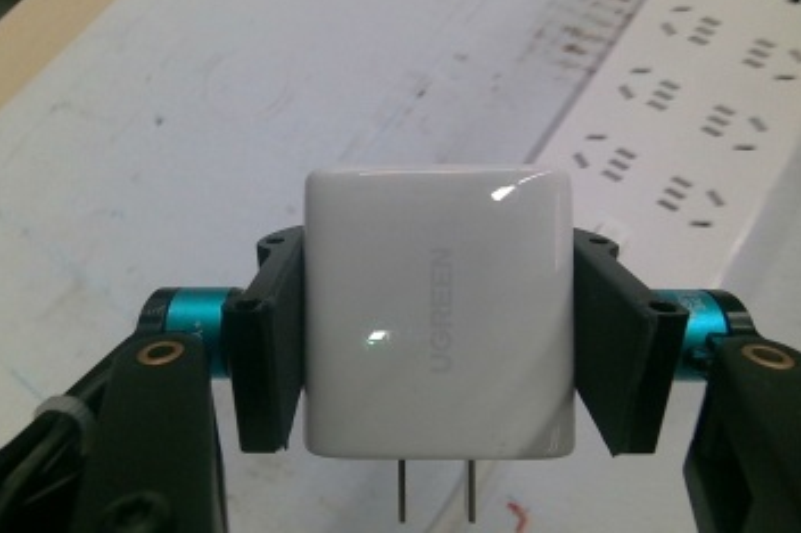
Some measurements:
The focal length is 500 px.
### Packing a shelf left to right in the order shown in the photo, does the power strip go in after or before the white UGREEN plug-in charger?
After

### Suppose someone exchanges the positions of the white UGREEN plug-in charger and the power strip; where would the white UGREEN plug-in charger sit relative to the power strip in the photo, right or left?
Right

